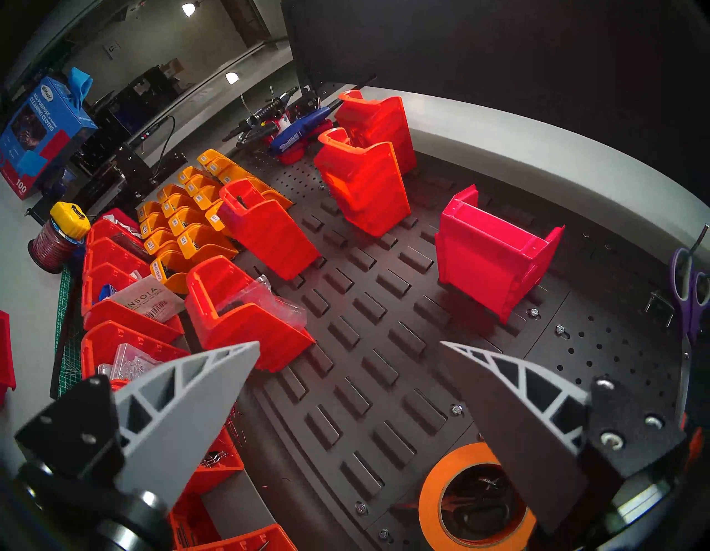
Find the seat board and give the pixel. The camera can't see the seat board from here.
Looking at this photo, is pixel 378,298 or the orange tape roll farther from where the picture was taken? Pixel 378,298
